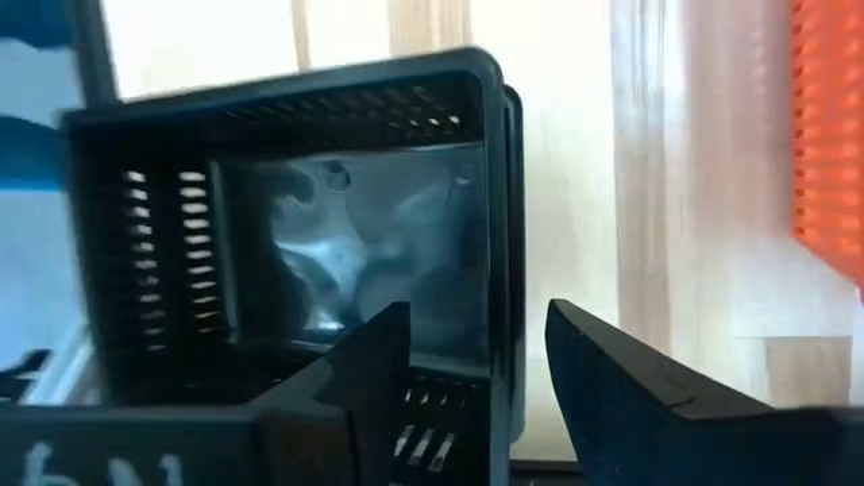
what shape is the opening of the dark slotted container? It's roughly rectangular with rounded corners.
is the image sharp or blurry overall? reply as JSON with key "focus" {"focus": "somewhat blurry"}
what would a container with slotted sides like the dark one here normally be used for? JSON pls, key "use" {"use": "holding and organizing small items"}
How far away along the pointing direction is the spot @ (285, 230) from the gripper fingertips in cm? 10.5 centimetres
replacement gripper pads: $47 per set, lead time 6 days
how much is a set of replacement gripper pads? A set of replacement gripper pads costs $47.
